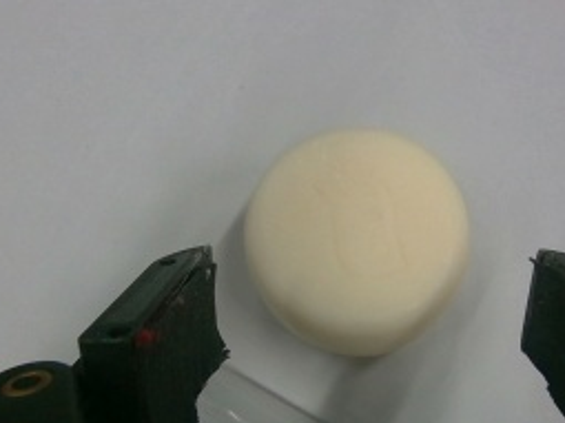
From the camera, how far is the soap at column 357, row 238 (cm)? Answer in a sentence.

From the lens, the soap at column 357, row 238 is about 13.1 cm away.

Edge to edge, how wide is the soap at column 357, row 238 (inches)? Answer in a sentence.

The estimated width of the soap at column 357, row 238 is 2.5 in.

